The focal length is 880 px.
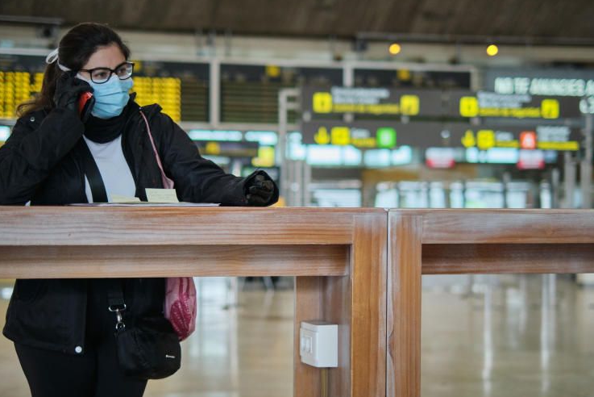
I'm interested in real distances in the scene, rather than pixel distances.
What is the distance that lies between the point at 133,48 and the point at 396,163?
482 centimetres

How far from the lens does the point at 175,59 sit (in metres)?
11.0

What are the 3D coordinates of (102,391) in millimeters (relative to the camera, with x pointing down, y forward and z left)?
(440, 2020, 442)

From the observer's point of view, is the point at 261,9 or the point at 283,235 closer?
the point at 283,235

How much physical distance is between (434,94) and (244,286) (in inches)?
167

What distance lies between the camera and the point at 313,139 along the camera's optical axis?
11113 mm

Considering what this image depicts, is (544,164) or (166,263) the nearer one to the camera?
(166,263)

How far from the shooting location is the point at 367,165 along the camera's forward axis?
15.2 m

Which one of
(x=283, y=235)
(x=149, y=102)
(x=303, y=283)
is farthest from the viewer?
(x=149, y=102)

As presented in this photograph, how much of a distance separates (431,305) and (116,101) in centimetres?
875

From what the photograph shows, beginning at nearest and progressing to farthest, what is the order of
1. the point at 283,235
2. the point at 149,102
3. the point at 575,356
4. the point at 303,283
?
the point at 283,235, the point at 303,283, the point at 575,356, the point at 149,102

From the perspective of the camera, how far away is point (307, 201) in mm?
10752

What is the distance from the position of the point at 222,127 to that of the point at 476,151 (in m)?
3.80

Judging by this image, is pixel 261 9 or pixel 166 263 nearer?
pixel 166 263

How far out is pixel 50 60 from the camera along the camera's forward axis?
224cm

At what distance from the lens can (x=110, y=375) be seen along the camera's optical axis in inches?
79.2

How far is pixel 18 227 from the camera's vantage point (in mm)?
1530

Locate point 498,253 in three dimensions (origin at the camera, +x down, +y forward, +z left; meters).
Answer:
(0.12, 1.86, -0.43)

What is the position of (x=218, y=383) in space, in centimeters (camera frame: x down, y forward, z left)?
(110, 527, 47)

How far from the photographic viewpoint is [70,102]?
2.02 metres

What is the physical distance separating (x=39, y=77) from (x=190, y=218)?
31.1 ft

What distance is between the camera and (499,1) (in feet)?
42.7

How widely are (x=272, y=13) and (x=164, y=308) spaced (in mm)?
11270
